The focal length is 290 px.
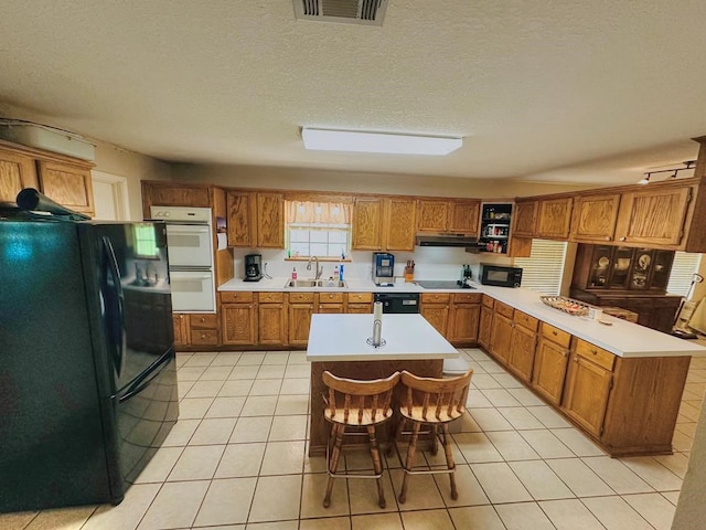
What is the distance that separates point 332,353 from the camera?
2.02 metres

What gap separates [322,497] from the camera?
6.31 ft

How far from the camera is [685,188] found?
2176 millimetres

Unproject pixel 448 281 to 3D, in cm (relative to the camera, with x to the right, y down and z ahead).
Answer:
(156, 26, 477)

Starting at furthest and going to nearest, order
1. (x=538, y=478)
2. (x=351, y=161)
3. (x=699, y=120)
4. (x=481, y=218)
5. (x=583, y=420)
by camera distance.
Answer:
1. (x=481, y=218)
2. (x=351, y=161)
3. (x=583, y=420)
4. (x=538, y=478)
5. (x=699, y=120)

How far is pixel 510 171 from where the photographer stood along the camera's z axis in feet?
12.5

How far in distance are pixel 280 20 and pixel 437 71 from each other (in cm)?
70

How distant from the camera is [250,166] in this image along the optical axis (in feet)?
13.6

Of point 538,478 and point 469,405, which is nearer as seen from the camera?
point 538,478

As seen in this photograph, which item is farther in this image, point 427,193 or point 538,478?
point 427,193

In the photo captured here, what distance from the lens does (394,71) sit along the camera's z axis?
4.39ft

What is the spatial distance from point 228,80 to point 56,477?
252cm

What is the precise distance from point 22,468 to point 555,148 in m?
4.41

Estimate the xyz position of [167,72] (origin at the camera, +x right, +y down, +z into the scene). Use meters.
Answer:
(-0.89, -0.93, 1.40)

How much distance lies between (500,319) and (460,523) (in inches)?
101

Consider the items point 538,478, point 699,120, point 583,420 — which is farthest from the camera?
point 583,420

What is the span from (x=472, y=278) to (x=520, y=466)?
9.69 feet

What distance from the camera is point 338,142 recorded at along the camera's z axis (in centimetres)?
246

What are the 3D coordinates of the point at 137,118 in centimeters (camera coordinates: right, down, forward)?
(-155, -105, 210)

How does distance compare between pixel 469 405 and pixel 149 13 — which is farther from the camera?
pixel 469 405

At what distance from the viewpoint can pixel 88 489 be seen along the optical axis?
1.81 m

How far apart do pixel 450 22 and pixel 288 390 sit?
10.5 feet

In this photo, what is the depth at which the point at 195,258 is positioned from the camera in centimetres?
371
